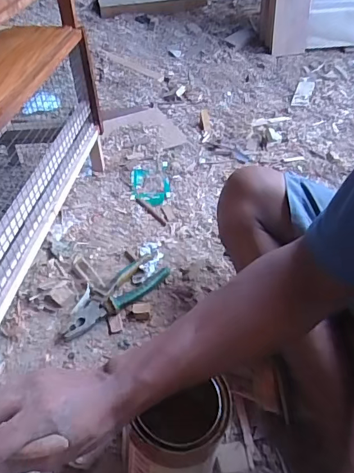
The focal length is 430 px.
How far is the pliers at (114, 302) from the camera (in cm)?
67.7
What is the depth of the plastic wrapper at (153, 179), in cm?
90.1
